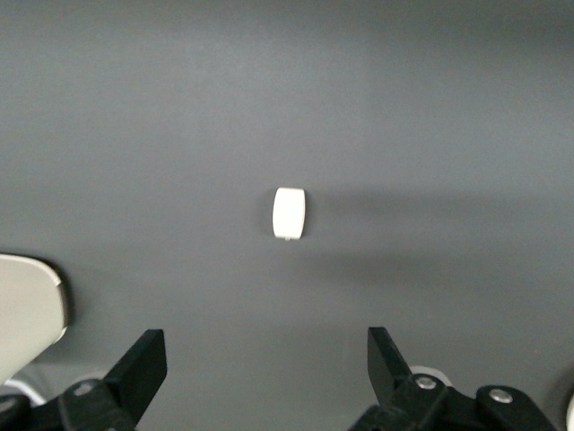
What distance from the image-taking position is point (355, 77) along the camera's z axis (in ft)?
1.325

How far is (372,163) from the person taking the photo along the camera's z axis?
1.403ft

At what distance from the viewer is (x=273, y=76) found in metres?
0.409

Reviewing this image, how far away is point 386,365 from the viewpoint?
121 millimetres

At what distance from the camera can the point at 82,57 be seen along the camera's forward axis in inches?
16.43

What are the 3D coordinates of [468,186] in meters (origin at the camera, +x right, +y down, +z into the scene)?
(0.221, -0.041, 0.427)

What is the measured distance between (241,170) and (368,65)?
19.5cm

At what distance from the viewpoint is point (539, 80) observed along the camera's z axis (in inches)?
15.42

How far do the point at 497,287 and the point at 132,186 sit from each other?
501 mm

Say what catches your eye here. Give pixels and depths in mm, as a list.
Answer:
- bun (290, 214): 419 mm

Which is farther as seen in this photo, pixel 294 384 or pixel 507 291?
pixel 294 384

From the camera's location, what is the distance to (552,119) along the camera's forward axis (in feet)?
1.316

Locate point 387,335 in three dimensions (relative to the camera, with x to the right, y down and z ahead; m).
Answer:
(0.039, 0.047, 0.140)

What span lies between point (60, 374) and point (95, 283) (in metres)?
0.179

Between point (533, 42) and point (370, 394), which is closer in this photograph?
point (533, 42)

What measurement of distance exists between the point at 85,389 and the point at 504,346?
53.4 centimetres

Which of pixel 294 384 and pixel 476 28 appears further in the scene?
pixel 294 384

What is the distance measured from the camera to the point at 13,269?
0.447m
